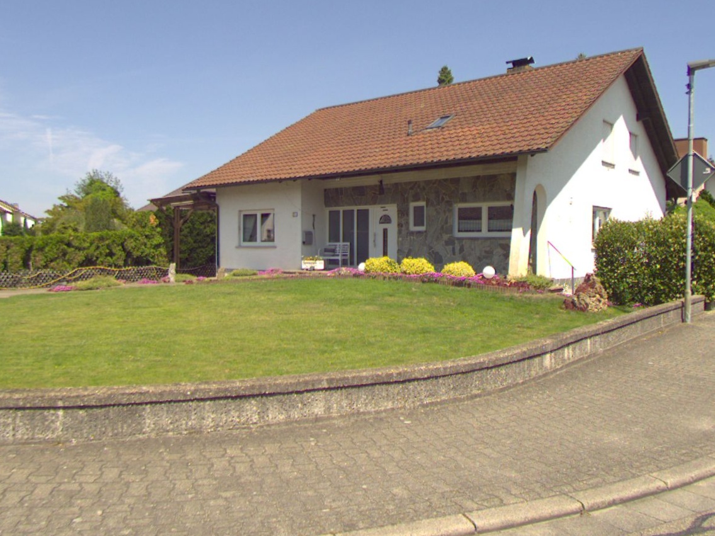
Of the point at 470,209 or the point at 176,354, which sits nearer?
the point at 176,354

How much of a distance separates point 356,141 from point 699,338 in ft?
45.1

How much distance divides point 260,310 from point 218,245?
40.5 ft

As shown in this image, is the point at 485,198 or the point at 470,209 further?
the point at 470,209

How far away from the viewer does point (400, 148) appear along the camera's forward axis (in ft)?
62.5

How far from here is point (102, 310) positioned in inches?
493

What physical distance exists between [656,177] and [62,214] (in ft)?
117

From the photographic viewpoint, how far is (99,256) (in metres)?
24.5

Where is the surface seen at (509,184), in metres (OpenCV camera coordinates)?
(4.30, -2.28, 17.97)

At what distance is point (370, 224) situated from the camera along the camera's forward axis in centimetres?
2129

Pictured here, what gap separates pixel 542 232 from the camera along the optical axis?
17.3 m

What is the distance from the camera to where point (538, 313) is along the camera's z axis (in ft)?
41.6

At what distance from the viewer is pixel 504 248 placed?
715 inches

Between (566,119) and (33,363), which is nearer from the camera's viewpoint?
(33,363)

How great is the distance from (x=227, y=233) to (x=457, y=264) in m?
10.8

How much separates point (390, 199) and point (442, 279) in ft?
18.0

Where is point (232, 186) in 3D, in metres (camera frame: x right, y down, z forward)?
(-4.81, -3.01, 23.61)

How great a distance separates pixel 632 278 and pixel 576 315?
3651 mm

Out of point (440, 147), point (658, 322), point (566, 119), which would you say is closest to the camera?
point (658, 322)

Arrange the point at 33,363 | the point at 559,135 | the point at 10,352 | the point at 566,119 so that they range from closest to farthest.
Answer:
the point at 33,363 < the point at 10,352 < the point at 559,135 < the point at 566,119

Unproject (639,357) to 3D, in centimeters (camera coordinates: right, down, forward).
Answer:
(363, 111, 837)

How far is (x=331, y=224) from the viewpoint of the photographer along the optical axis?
22727 mm

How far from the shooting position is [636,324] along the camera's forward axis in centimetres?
976
